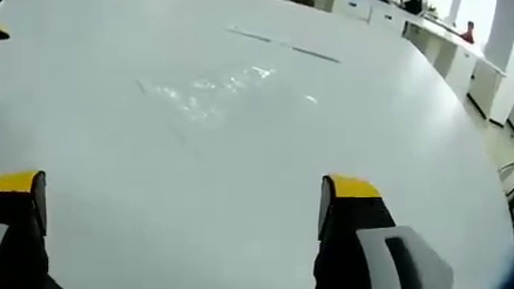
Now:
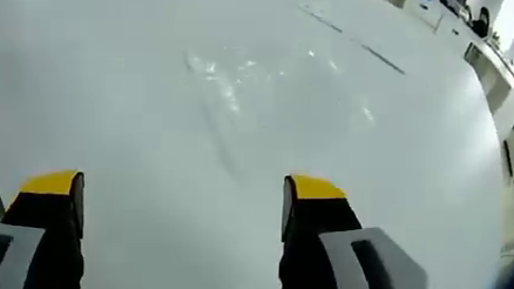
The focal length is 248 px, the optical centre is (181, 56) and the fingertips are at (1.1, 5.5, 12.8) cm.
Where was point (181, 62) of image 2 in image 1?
[136, 90]
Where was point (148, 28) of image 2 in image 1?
[102, 67]
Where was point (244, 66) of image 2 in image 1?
[194, 84]
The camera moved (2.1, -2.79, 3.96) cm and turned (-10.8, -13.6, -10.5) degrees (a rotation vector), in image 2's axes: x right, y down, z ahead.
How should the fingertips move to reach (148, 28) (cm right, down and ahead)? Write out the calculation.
Same point in image 1: (102, 67)
Lens distortion: too large to triangulate
Depth ≈ 35.6 cm
Right of the camera = (x − centre x) × depth / focal length = (148 − 181) × 35.6 / 248 = -4.7 cm
Down from the camera = (y − centre y) × depth / focal length = (28 − 56) × 35.6 / 248 = -4.0 cm
From the fingertips = (right, down, depth) − fingertips = (-4.7, -4.0, 35.6) − (1.1, 5.5, 12.8) = (-5.8, -9.5, 22.8) cm
Between the fingers? no
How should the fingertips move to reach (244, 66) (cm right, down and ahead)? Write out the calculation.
Same point in image 1: (194, 84)
Lens distortion: small
With the camera's turn undone = (194, 84) rotated by (10.8, 13.6, 10.5) degrees = (253, 45)
Parallax in y = 45 − 66 = -21 px
Pixels from centre = 45 − 56 = -11 px
Depth = (focal length × move down − pixels from centre × move ahead) / parallax = (248 × (-2.79) − (-11) × 3.96) / (-21) = (-691.92 − (-43.56)) / (-21) = -648.36 / (-21) = 30.9 cm
Right of the camera ≈ 8.0 cm
Down from the camera ≈ 1.3 cm
From the fingertips = (right, down, depth) − fingertips = (8.0, 1.3, 30.9) − (1.1, 5.5, 12.8) = (6.9, -4.2, 18.1) cm
Between the fingers? no
